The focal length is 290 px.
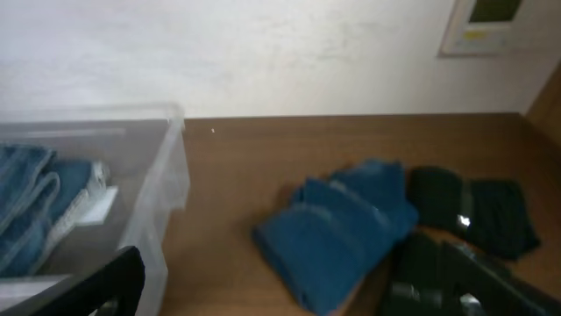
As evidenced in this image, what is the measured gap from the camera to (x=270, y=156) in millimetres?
537

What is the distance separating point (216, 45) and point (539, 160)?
25.14 inches

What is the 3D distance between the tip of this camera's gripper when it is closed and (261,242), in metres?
0.279

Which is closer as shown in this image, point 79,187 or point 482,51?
point 79,187

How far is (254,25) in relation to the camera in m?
0.521

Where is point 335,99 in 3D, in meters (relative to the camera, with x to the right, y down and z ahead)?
(0.125, -0.125, 0.622)

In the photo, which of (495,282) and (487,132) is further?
(487,132)

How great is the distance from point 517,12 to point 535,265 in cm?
42.0

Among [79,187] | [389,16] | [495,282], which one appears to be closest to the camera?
[495,282]

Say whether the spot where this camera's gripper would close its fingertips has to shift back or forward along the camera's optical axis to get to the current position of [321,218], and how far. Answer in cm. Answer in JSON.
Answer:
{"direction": "forward", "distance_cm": 23.8}

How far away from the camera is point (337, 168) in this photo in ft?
1.673

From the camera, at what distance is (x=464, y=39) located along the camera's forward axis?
521 mm

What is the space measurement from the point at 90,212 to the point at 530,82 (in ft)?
2.835

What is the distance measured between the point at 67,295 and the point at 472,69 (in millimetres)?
705

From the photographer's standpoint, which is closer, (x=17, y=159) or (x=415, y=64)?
(x=17, y=159)

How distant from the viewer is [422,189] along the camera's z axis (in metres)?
0.413

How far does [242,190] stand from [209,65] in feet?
0.888

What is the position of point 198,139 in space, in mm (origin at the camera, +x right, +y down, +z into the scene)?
(-162, -36, 582)

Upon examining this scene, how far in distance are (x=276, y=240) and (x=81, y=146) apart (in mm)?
350

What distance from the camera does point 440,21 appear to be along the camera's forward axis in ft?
1.673

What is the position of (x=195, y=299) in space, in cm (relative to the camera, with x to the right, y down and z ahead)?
(-9.8, 16.8, 33.3)

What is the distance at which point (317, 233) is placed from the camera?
1.044 ft

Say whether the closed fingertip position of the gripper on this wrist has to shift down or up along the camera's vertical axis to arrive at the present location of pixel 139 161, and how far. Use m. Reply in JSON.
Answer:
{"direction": "up", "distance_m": 0.027}

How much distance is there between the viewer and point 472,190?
40.5cm

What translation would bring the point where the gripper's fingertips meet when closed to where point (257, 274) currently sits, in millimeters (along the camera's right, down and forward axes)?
(-26, 113, 262)

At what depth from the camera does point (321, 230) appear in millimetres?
321

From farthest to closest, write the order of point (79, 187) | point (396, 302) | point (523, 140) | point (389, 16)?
1. point (523, 140)
2. point (389, 16)
3. point (79, 187)
4. point (396, 302)
